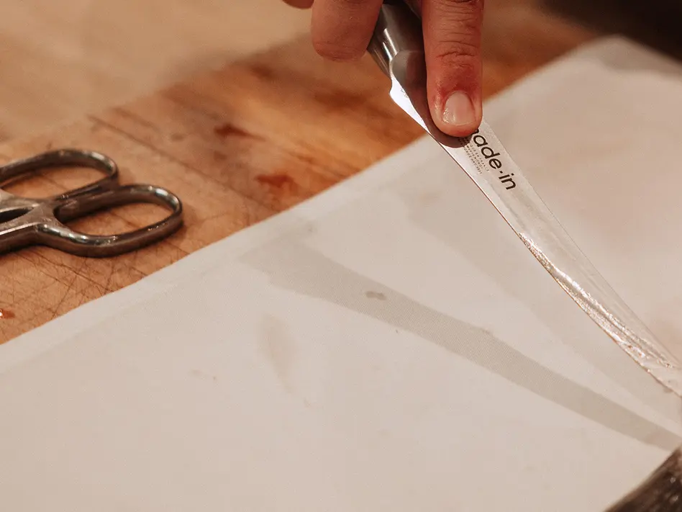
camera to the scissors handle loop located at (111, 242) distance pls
51.4 cm.
